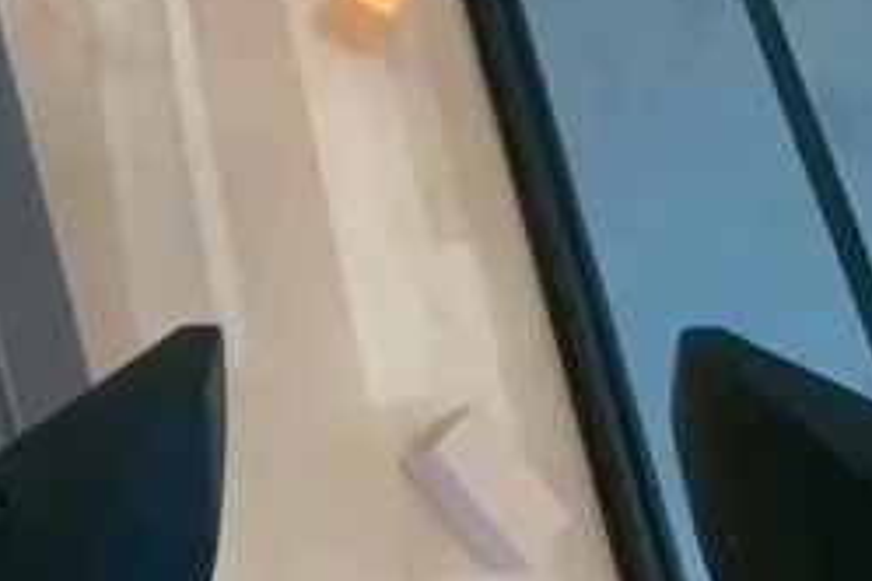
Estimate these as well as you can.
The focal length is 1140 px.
Which side of the tan wood-coloured block at (x=488, y=495) is the orange block at (x=355, y=19) not on, right or left?
Answer:
right
For the tan wood-coloured block at (x=488, y=495) to have a larger x coordinate than the orange block at (x=355, y=19), which way must the x-axis increase across the image: left or right?
Answer:
right
